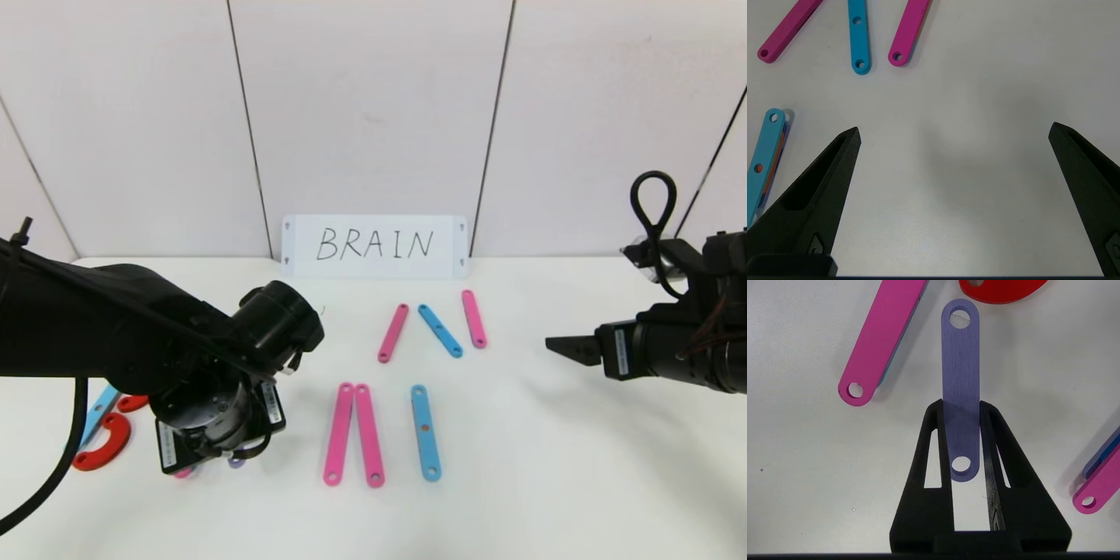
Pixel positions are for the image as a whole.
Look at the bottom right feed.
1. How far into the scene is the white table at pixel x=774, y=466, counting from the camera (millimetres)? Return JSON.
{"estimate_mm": 176}
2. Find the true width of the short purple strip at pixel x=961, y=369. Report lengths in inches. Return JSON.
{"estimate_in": 0.7}
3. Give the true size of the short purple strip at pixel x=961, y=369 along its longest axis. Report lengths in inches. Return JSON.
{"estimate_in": 3.6}
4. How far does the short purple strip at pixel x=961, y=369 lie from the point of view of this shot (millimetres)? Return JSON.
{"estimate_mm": 120}
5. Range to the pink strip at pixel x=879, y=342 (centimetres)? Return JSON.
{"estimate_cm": 13.9}
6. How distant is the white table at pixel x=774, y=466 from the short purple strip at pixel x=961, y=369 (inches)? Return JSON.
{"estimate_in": 5.9}
